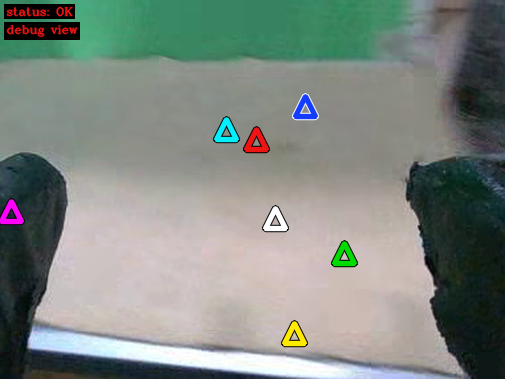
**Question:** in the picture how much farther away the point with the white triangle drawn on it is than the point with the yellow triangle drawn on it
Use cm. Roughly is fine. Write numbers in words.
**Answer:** Six centimetres.

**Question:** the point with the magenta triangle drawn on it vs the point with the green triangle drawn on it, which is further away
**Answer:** The point with the green triangle drawn on it.

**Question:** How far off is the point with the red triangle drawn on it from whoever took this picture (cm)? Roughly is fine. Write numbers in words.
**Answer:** Thirty-nine centimetres.

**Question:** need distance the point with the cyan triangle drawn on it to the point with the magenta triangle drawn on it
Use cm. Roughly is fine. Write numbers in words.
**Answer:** Thirty-three centimetres.

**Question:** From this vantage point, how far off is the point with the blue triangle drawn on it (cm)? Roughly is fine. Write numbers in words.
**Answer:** Forty-two centimetres.

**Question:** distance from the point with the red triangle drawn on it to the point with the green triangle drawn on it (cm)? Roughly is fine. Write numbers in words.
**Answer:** Twelve centimetres.

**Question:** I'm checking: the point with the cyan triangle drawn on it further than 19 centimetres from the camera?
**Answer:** Yes.

